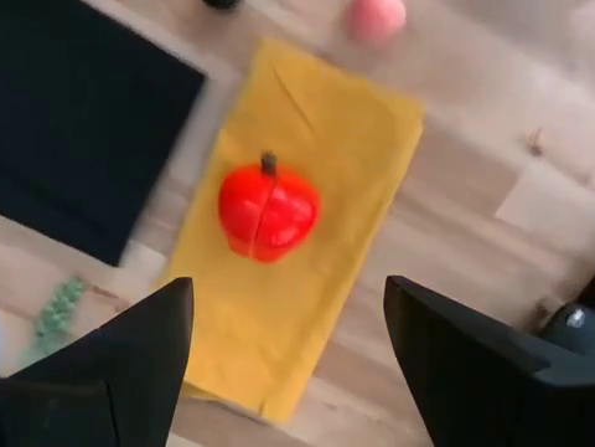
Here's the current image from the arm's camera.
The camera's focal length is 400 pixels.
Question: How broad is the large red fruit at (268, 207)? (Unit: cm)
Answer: 6 cm

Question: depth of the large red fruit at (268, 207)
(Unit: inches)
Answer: 9 in

